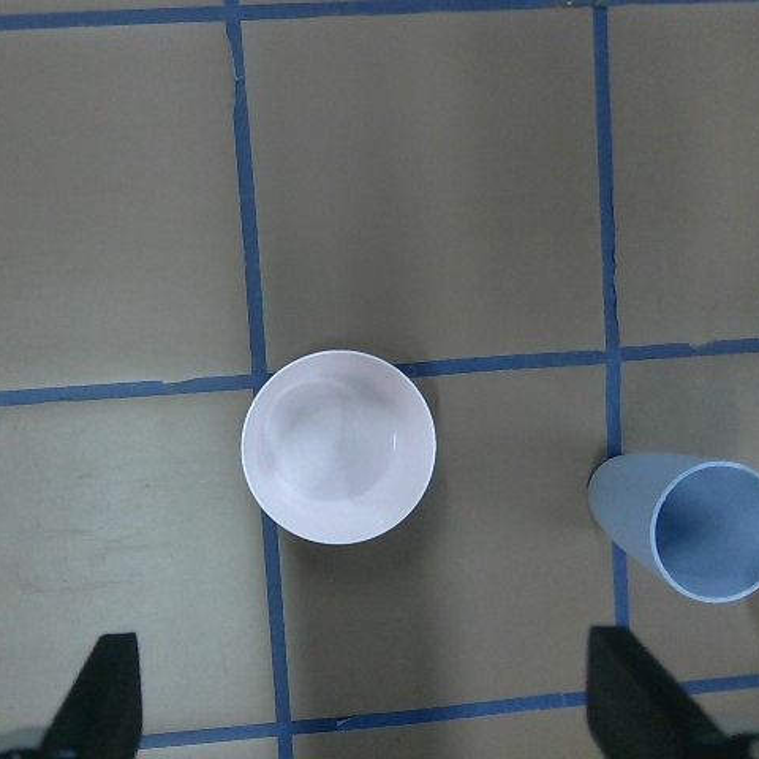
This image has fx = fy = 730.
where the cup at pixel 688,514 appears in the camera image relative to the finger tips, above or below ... above
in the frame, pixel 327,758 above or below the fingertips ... below
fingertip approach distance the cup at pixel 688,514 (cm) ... 31
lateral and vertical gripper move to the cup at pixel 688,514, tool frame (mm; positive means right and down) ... +240, +63
